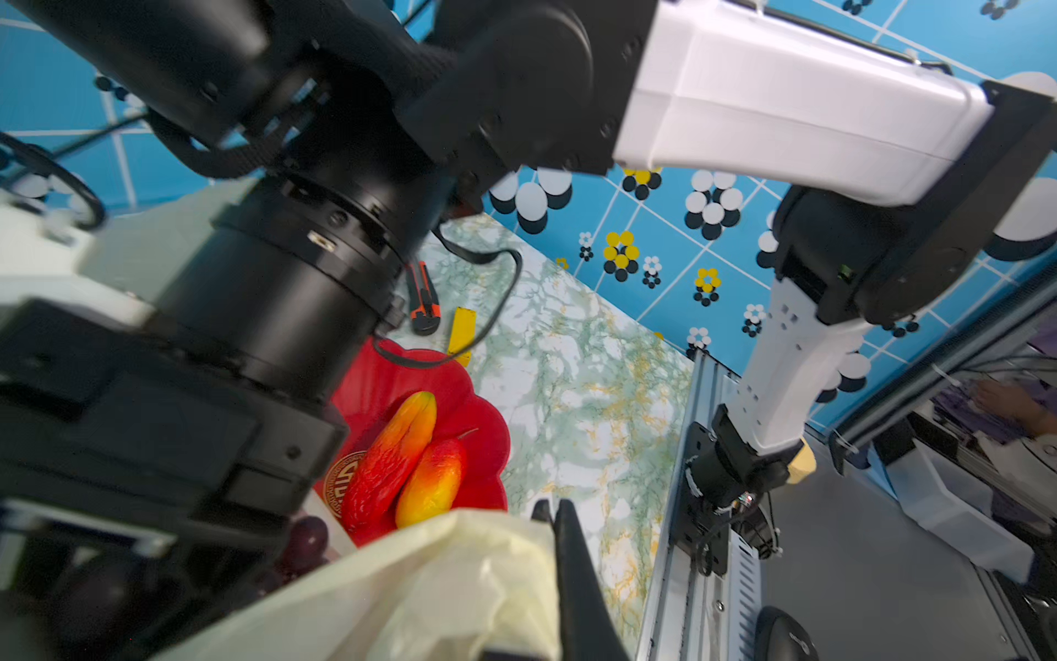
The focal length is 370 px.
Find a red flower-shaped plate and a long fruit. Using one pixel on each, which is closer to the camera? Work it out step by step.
Red flower-shaped plate: at (376, 386), depth ≈ 38.7 cm
Long fruit: at (391, 460), depth ≈ 31.6 cm
Compare the depths: 31.6 < 38.7
Answer: long fruit
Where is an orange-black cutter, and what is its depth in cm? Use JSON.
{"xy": [424, 299], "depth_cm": 51.0}
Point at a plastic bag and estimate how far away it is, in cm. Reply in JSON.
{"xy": [449, 590], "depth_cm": 6.0}
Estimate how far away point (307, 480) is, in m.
0.10
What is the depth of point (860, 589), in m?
0.49
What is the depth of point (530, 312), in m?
0.62
